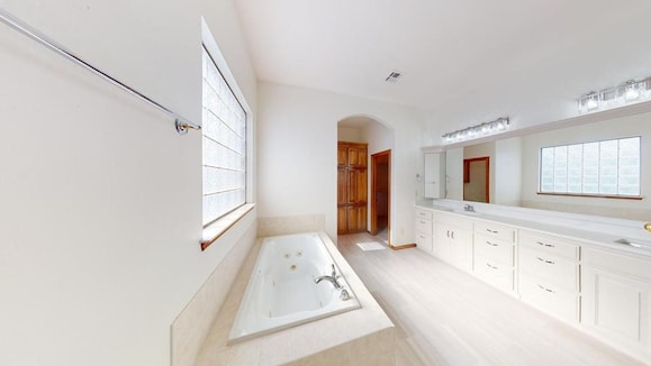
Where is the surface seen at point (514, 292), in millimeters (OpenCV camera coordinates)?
(1956, 1115, 1949)

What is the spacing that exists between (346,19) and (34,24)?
1.76 metres

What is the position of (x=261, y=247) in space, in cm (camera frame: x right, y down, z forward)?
(-71, 73, 230)

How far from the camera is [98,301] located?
1.61ft

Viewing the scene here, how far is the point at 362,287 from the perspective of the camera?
1484mm

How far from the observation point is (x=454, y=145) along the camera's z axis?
2938 mm

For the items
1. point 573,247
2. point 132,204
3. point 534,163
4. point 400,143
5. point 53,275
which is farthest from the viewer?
point 400,143

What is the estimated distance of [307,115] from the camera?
9.16ft

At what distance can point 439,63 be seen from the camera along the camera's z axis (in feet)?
6.87

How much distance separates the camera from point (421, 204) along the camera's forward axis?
11.1ft

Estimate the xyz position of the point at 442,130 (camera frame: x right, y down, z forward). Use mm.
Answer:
(1953, -870, 3123)

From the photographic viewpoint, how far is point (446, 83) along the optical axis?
8.23ft

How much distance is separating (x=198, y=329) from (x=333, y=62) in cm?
247

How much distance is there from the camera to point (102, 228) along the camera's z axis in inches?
19.9

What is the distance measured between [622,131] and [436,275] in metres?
2.14

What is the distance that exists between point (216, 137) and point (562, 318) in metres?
3.18

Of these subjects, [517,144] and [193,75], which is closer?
[193,75]

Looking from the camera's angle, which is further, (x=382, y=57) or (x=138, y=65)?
(x=382, y=57)

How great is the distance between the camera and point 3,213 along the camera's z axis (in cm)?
34

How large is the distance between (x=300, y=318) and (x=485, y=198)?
2.85 metres

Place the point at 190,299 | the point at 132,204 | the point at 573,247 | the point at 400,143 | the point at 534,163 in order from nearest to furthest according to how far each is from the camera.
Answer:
the point at 132,204 < the point at 190,299 < the point at 573,247 < the point at 534,163 < the point at 400,143

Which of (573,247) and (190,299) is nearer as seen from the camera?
(190,299)

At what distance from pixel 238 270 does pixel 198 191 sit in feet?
3.35
